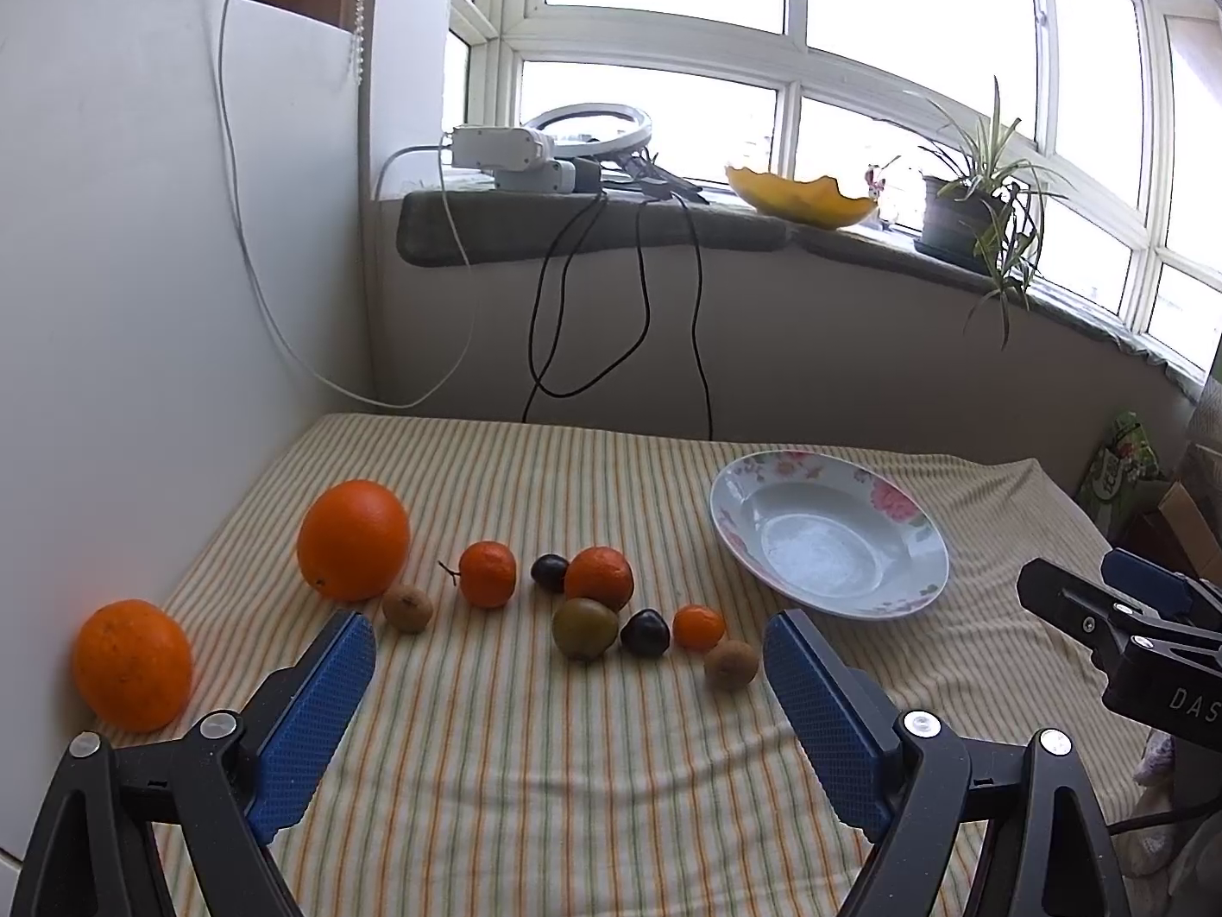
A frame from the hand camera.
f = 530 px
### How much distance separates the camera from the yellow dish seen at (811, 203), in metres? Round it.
around 0.48 m

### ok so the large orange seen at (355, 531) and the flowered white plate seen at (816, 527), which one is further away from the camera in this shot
the flowered white plate

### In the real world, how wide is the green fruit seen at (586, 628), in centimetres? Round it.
around 3 cm

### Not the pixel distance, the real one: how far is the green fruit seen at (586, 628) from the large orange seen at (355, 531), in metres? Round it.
around 0.13 m

